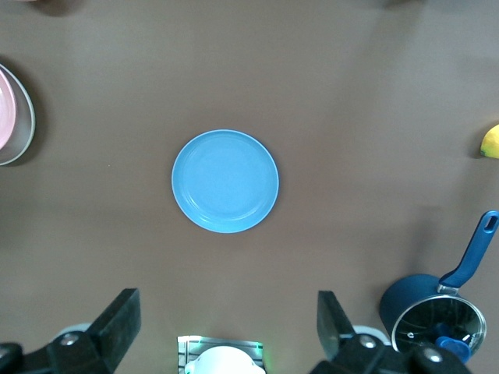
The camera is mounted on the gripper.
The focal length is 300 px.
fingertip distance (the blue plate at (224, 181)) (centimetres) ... 42.2
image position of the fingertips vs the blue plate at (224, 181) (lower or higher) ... lower
